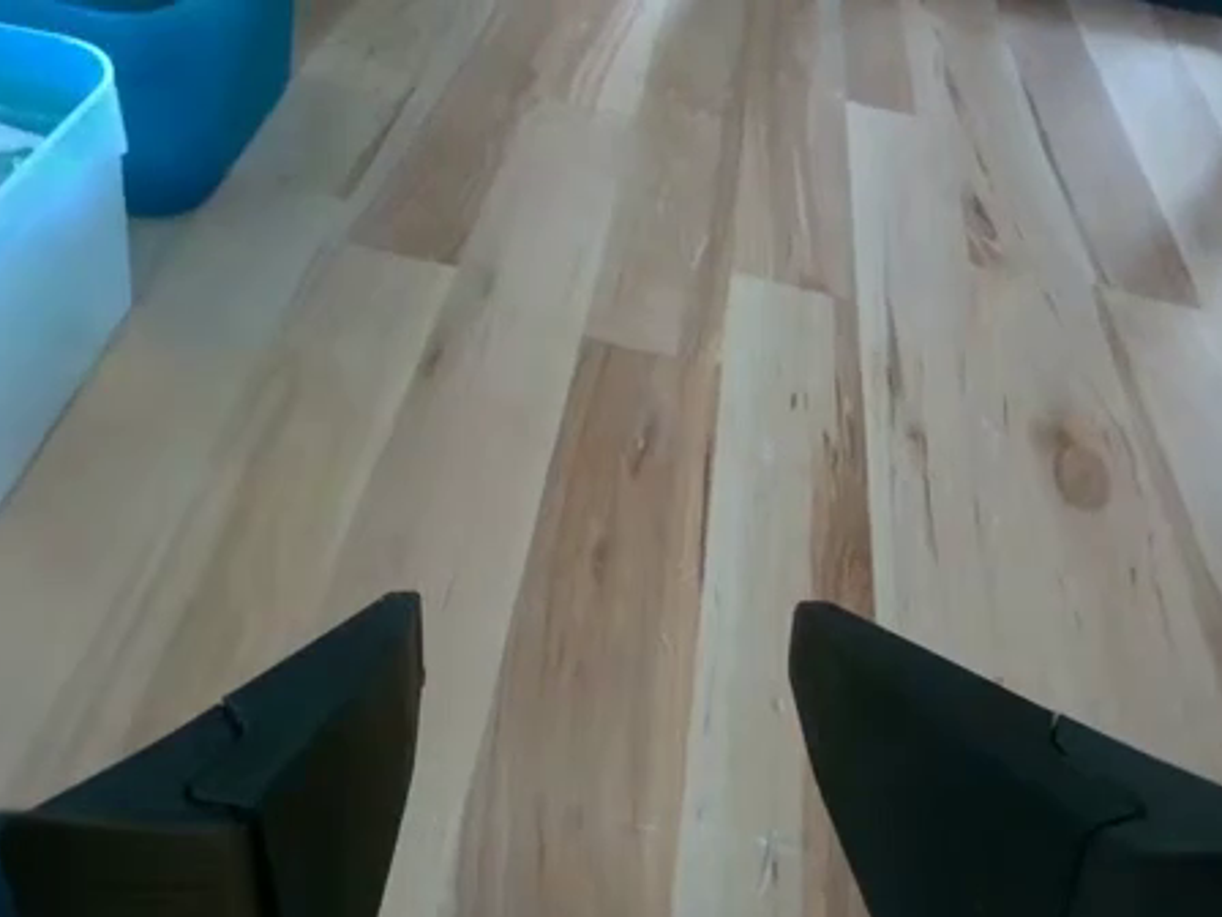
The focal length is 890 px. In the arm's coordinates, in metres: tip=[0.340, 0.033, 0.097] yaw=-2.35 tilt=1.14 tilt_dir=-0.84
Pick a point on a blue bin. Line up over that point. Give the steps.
Blue bin: at (200, 53)
Where the gripper would land: (527, 910)
Gap right in the picture ≈ -0.103 m
Gap up in the picture ≈ 0.200 m
Picture right, in the arm's axes = (cos(yaw), sin(yaw)) = (cos(-2.35), sin(-2.35)) = (-0.703, -0.711)
Picture up, in the arm's axes = (-sin(yaw), cos(yaw)) = (0.711, -0.703)
Move = gap right × picture right + gap up × picture up = -0.103 × (-0.703, -0.711) + 0.200 × (0.711, -0.703) = (0.215, -0.067) m
New position = tip + move = (0.340, 0.033) + (0.215, -0.067) = (0.555, -0.034) m
Length of the move = √(0.215² + (-0.067)²) = 0.225 m
Already lined up (within 0.02 m)? 0.225 ≥ 0.02, so no
